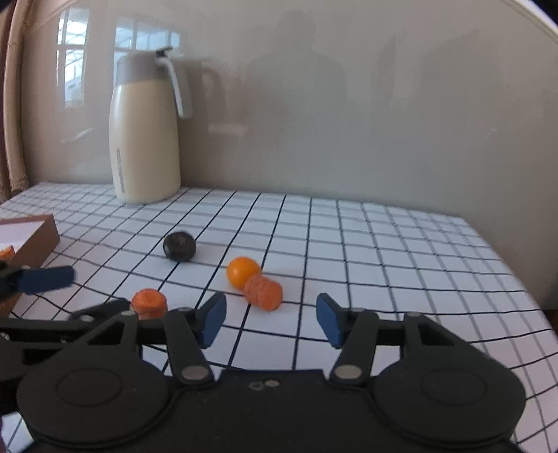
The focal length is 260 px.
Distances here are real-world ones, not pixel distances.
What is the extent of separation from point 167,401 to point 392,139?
18.99 inches

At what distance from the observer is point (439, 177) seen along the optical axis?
1.386 ft

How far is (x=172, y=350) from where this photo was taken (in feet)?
0.210

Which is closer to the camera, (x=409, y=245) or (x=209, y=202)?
(x=409, y=245)

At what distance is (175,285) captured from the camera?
0.248 metres

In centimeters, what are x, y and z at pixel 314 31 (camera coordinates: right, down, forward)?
(7.0, -35.2, 34.1)

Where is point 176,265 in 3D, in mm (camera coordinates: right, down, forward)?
(-109, 32, 280)

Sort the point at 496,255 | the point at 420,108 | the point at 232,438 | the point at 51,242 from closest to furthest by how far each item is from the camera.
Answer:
the point at 232,438
the point at 51,242
the point at 496,255
the point at 420,108

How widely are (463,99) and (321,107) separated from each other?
0.286m

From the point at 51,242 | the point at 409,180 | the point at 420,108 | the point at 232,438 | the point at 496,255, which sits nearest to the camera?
the point at 232,438

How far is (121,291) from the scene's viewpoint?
0.760 ft

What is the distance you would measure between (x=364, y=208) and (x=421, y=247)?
13.7 centimetres

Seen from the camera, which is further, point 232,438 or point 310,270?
point 310,270

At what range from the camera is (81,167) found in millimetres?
526

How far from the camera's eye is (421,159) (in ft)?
1.358

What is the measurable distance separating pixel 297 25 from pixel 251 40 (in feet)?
0.281

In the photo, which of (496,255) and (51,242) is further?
(496,255)

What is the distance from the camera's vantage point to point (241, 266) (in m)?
0.240

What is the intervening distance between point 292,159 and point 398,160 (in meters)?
0.199

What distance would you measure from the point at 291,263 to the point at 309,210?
0.497 ft

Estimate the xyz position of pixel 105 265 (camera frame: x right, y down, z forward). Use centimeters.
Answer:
(-20.2, 3.5, 26.6)

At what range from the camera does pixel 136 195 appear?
1.318 feet

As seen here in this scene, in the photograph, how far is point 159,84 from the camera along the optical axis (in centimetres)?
34.7
